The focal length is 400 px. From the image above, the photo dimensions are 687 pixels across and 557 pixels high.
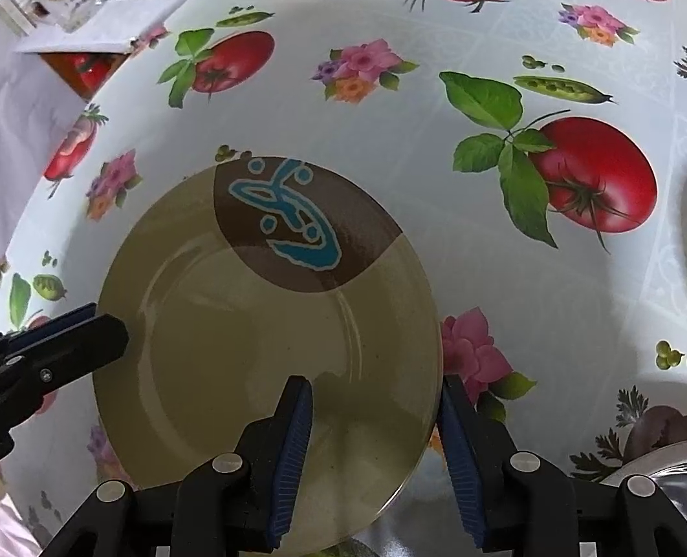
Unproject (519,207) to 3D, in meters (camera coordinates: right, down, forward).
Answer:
(0.077, -0.032, 0.161)

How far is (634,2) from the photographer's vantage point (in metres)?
0.19

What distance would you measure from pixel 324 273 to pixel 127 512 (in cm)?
9.5

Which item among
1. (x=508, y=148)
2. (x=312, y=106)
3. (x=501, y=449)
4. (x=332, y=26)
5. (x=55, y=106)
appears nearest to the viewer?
(x=501, y=449)

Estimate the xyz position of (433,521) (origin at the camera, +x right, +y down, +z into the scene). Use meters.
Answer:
(0.033, 0.093, 0.129)

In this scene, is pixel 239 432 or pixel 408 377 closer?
pixel 408 377

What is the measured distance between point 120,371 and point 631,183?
24.9cm

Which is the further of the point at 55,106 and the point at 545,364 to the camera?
the point at 55,106

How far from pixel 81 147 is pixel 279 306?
10.49 inches

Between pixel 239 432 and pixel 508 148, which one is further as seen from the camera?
pixel 508 148

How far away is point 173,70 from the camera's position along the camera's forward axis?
10.47 inches

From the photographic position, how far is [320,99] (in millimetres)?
210

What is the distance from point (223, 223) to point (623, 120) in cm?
20.5

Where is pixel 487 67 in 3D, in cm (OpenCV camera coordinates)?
(7.9, -12.0, 19.2)

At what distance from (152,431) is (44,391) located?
0.164 ft

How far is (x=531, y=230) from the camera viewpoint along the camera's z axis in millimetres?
156

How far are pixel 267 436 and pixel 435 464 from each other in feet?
0.26

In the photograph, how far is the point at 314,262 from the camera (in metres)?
0.14

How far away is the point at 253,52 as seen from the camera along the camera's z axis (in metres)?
0.24

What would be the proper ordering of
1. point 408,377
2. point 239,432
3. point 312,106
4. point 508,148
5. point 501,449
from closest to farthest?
point 501,449 < point 408,377 < point 239,432 < point 508,148 < point 312,106

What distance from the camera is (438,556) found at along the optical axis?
0.12m

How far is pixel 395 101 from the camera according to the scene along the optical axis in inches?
7.75

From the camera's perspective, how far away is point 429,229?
168mm
